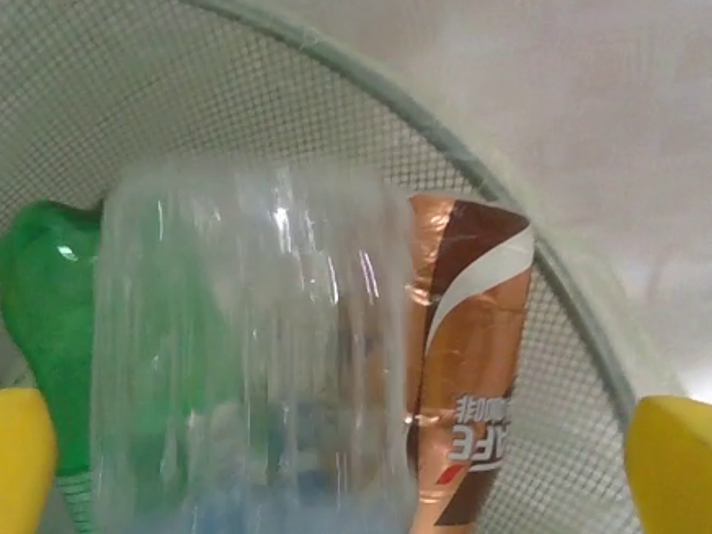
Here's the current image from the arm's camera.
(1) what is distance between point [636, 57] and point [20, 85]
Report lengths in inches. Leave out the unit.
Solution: 9.9
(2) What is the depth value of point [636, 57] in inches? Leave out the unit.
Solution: 11.3
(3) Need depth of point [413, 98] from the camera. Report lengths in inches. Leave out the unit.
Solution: 8.9
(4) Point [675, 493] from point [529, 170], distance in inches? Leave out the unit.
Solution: 10.9
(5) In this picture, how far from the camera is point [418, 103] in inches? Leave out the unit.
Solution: 8.9
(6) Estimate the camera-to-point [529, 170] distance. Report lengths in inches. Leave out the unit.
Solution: 13.6
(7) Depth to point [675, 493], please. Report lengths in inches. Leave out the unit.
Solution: 3.4
